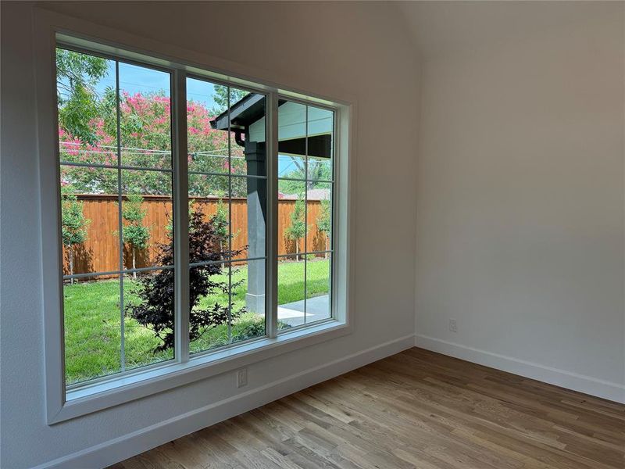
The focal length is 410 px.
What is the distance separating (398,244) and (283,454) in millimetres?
2247

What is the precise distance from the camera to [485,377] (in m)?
3.46

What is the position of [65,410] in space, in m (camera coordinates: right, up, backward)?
(-1.21, -0.86, -2.01)

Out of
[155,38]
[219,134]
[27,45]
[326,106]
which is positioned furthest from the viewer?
[326,106]

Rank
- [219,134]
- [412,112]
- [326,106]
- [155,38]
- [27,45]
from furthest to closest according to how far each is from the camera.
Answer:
[412,112], [326,106], [219,134], [155,38], [27,45]

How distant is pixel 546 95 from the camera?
3.31 meters

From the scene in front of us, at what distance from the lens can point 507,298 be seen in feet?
11.8

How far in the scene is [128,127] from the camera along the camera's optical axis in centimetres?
229

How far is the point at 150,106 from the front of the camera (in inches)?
93.2

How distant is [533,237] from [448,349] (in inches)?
52.4

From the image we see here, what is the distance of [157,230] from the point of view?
7.98 feet

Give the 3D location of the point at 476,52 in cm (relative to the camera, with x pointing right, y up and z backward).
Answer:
(148, 163, -368)

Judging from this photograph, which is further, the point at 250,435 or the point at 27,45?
the point at 250,435

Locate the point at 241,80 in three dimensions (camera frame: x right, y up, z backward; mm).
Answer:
(-464, 1014, -2695)

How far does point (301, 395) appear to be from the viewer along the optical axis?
3.05 metres

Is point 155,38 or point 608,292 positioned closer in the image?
point 155,38

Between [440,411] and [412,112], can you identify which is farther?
[412,112]

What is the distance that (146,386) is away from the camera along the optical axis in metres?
2.29

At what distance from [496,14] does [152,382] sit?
3724mm

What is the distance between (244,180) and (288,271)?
79 cm

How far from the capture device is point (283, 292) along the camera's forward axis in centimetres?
314

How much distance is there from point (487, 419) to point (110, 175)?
9.21ft

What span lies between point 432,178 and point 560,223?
121 centimetres
